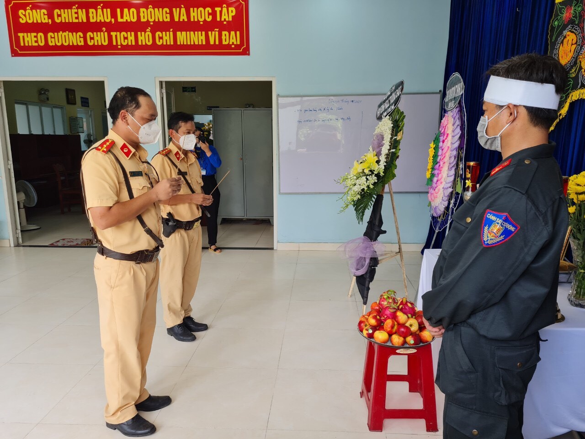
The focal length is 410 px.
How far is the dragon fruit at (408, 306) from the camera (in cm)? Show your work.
Edge pixels: (399, 302), (416, 313)
True size ≈ 10.1 cm
Apparent size = √((416 − 399)² + (313 − 302)²) = 20 px
Distance = focal length × true size / apparent size = 410 × 10.1 / 20 = 207.1 cm
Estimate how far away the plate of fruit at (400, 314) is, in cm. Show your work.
Edge pixels: (358, 330), (428, 330)
True size ≈ 33.6 cm
Apparent size = 428 − 358 = 70 px
Distance = focal length × true size / apparent size = 410 × 33.6 / 70 = 196.8 cm
